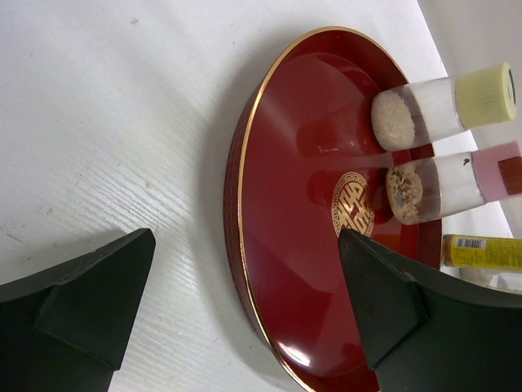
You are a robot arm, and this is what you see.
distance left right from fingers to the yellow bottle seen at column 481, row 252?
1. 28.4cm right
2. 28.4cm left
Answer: 1. 28.4cm right
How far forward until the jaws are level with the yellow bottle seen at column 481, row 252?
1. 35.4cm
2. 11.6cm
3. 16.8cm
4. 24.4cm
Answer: 2. 11.6cm
